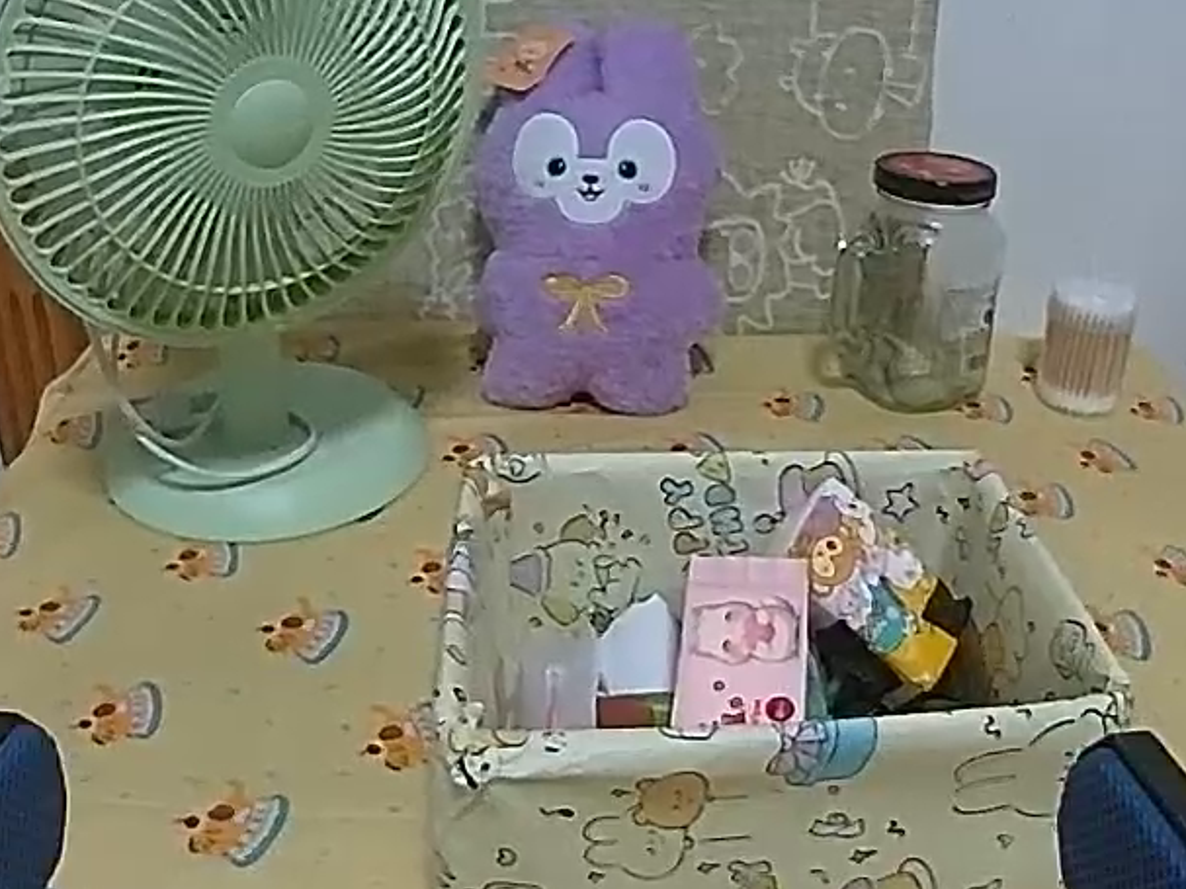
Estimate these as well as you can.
With y measured downward from the top of the image, whose center has the higher y number, the pink packet at pixel (745, 643) or the purple plush rabbit?
=> the pink packet
Name the side of the pink packet at pixel (745, 643) where the green desk fan isn't, right or left.
=> right
Reading the image from its top edge downward, does the green desk fan come after the pink packet at pixel (745, 643)?
=> no
Would the purple plush rabbit have to shift left in the image to move horizontally toward the green desk fan?
=> yes
